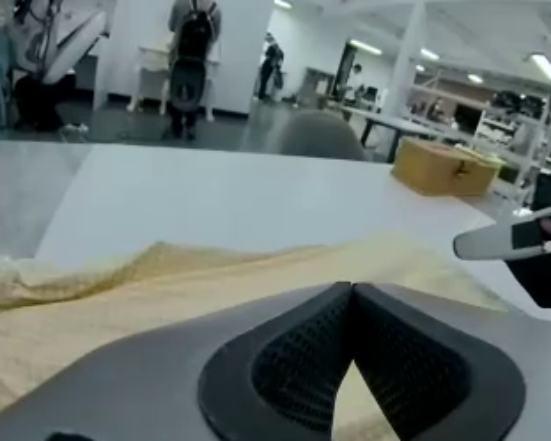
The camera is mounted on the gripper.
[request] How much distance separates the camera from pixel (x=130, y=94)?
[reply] 3.16 metres
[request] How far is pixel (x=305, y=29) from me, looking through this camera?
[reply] 5.19 metres
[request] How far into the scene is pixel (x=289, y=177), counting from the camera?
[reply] 0.48 metres
